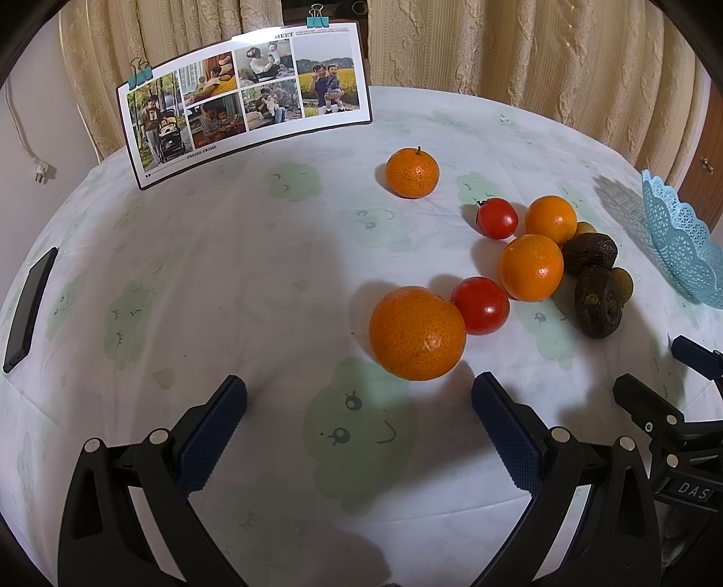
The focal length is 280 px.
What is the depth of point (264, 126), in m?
0.254
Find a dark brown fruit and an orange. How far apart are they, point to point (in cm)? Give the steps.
Dark brown fruit: pixel (593, 319), depth: about 11.1 cm
Orange: pixel (418, 337), depth: about 9.2 cm
Offset across the image: about 10.7 cm
Depth offset = 11.1 - 9.2 = 1.9 cm
Straight-line distance = sqrt(offset across the image^2 + depth offset^2) = sqrt(10.7^2 + 1.9^2) = 10.9 cm
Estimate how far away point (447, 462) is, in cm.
9.3
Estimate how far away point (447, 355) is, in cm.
9.5
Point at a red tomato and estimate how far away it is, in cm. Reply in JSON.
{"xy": [483, 302], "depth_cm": 11.2}
